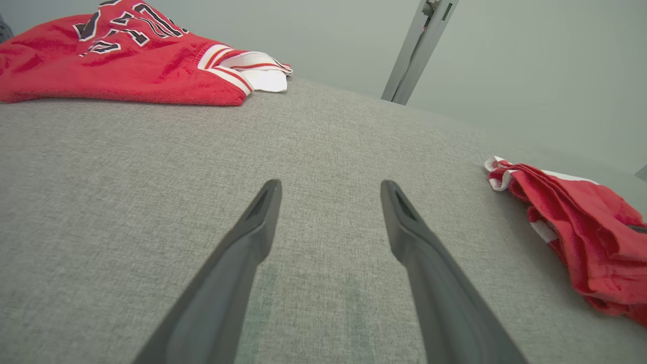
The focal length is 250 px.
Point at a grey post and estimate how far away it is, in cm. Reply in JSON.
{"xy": [419, 45], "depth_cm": 58.8}
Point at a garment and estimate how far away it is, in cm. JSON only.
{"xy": [582, 227], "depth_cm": 16.4}
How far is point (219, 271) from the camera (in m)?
0.066
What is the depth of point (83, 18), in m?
0.283
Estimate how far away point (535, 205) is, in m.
0.186
